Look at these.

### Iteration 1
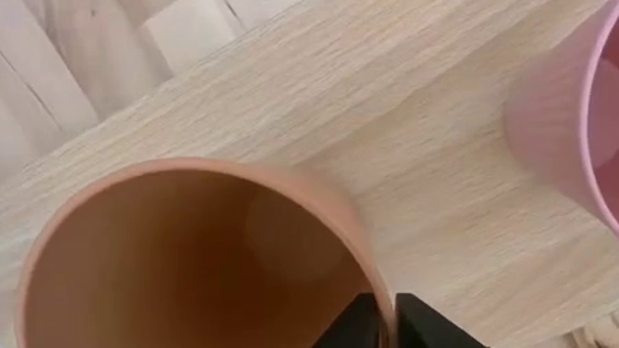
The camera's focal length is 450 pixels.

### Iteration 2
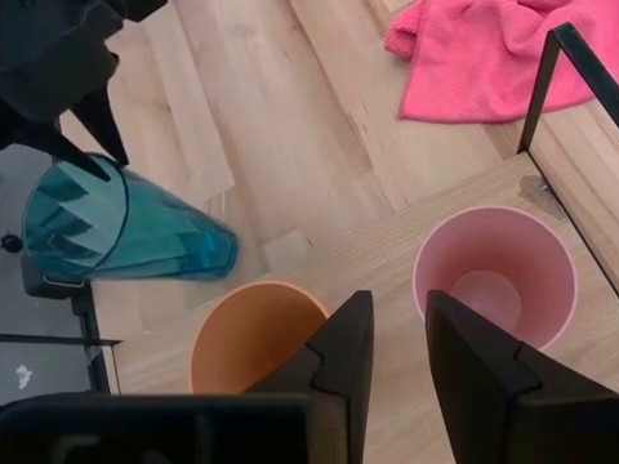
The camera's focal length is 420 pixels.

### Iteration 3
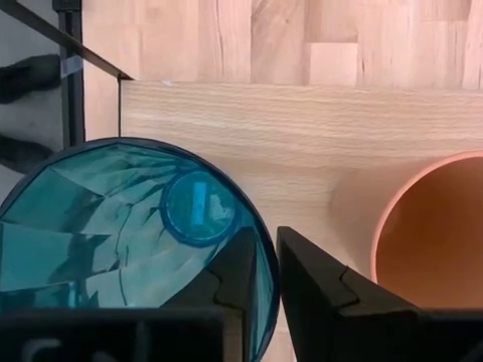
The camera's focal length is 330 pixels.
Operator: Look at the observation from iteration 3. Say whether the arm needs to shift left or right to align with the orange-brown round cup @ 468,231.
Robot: right
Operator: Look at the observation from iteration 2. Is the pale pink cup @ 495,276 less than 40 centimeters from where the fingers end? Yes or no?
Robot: Yes
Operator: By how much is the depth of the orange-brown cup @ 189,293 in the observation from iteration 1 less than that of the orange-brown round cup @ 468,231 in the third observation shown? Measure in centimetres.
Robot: 3.2
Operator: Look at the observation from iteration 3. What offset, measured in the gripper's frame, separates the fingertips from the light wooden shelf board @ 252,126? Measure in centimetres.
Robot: 0.2 left, 1.0 up, 15.1 forward
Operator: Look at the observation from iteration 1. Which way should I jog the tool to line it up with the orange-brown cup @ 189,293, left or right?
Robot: left
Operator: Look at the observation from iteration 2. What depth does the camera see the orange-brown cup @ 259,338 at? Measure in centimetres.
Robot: 26.7
